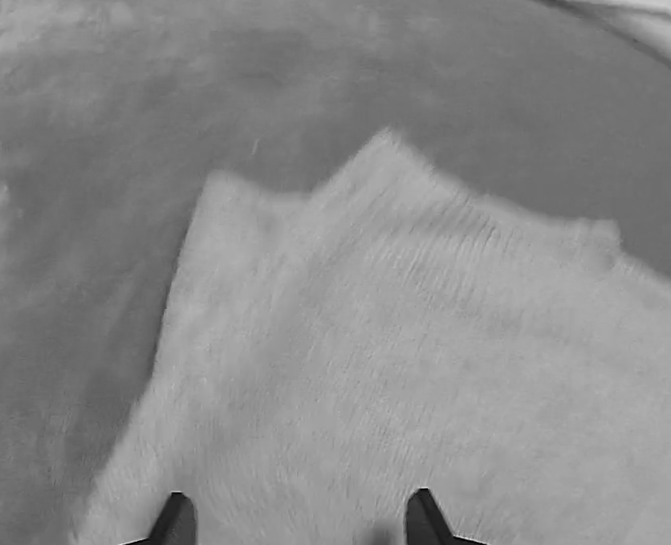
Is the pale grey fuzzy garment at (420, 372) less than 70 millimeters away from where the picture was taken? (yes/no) no
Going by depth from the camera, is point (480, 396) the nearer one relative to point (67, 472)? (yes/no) no
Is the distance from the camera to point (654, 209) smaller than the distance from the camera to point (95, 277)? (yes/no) no
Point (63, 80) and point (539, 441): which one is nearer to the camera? point (539, 441)
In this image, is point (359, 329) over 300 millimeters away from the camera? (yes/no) no
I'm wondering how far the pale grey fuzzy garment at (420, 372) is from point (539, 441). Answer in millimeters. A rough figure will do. 52
